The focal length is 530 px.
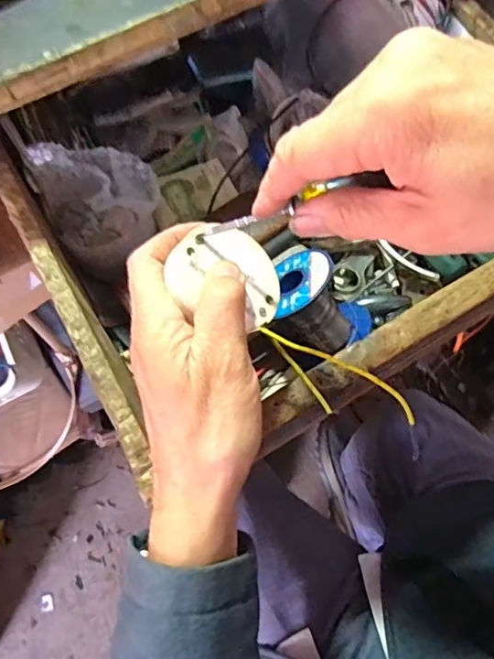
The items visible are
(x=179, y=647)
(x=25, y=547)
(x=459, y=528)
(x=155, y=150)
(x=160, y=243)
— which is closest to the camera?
(x=179, y=647)

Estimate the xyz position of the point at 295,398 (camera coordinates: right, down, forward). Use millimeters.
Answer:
(29, 41, 318)

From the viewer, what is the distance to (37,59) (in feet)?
0.978

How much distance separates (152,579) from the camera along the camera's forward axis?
0.248 meters

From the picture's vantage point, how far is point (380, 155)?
0.613 ft

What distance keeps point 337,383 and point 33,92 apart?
0.818 ft

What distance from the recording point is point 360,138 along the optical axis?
18.6 cm

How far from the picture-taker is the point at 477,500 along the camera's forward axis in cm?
50.1

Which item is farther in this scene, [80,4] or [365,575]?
[365,575]

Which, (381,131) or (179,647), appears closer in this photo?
(381,131)

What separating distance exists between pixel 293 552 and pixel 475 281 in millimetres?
294

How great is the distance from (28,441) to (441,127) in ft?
2.784

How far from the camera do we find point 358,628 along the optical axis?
1.452ft

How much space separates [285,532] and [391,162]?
15.45 inches

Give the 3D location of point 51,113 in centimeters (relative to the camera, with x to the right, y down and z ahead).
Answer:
(-16.0, -17.8, 43.2)

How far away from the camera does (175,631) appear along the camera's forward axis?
0.796ft

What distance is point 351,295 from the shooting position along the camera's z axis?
434 mm

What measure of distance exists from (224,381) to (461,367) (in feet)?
2.816

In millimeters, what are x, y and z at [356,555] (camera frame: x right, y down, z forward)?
(99, 204, 491)

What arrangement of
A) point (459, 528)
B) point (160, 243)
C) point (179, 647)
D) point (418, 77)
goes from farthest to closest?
1. point (459, 528)
2. point (160, 243)
3. point (179, 647)
4. point (418, 77)

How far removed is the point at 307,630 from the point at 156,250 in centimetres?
34.5

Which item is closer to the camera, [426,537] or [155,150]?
[155,150]

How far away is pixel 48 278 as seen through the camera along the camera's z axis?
353 mm
